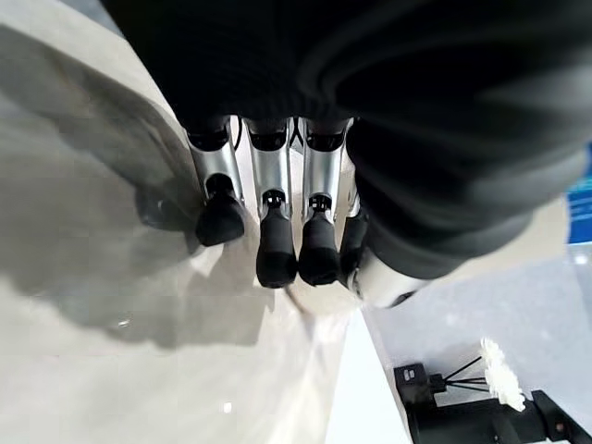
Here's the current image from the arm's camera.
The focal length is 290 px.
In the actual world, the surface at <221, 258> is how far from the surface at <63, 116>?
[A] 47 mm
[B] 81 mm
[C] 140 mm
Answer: [B] 81 mm
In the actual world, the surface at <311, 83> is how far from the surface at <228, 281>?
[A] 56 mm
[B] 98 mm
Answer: [B] 98 mm
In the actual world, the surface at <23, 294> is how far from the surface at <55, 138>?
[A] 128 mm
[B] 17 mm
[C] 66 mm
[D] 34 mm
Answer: [C] 66 mm
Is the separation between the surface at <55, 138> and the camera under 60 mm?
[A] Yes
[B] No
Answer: [B] No
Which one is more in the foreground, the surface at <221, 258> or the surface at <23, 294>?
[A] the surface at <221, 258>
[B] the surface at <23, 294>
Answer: [B] the surface at <23, 294>
